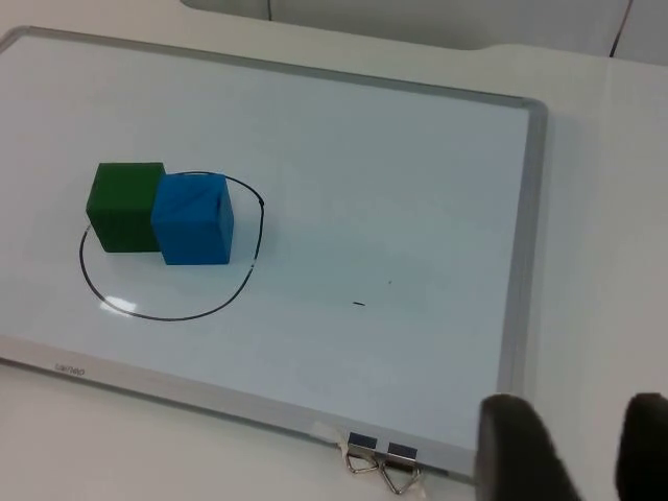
Point to the blue cube. It may not be in the frame, in which case answer unknown.
Answer: column 191, row 219
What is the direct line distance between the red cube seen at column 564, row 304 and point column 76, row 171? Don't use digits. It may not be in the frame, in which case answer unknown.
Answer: unknown
